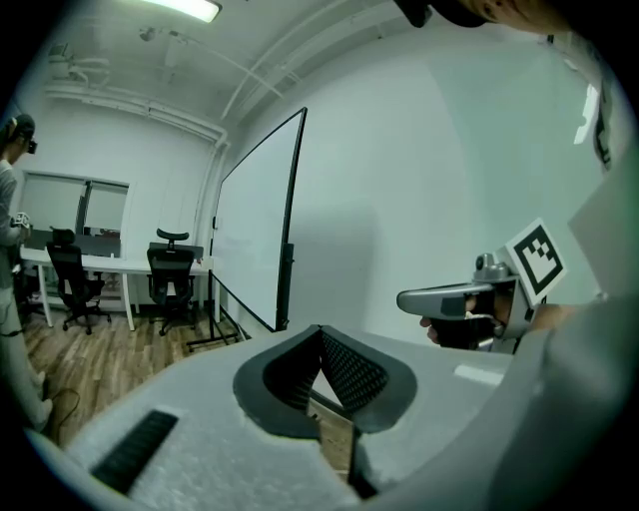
In camera coordinates, the whiteboard near x=250, y=240 has a depth of 64.8 cm.
From the look of it, point x=252, y=120 is 221.1 cm from the camera.
The actual distance between point x=196, y=230 and the whiteboard near x=250, y=240 is close to 204.4 cm.
The range from the camera to point x=422, y=130 is 60.4 cm.
The distance from the camera to point x=196, y=230 is 191.6 cm.
From the lens, point x=196, y=143 is about 170.7 cm away.
